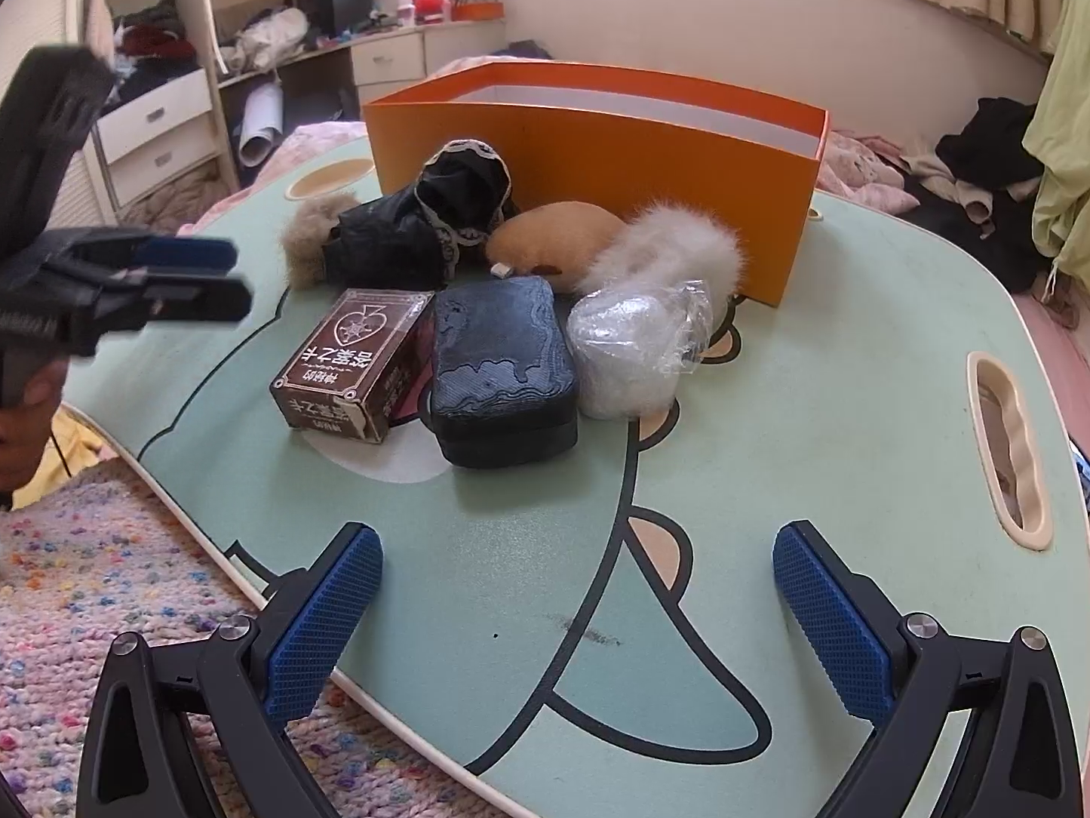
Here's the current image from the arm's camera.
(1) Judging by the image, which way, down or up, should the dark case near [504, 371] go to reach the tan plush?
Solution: up
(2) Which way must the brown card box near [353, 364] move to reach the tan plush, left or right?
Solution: right
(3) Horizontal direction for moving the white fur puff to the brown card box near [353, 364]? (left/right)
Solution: left
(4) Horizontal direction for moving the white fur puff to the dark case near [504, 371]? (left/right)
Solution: left
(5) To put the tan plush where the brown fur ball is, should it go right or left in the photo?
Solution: left
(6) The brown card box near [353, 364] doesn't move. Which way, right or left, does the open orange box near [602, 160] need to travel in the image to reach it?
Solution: left
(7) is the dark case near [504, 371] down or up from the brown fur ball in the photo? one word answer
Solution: down
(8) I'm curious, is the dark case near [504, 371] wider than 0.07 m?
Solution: no
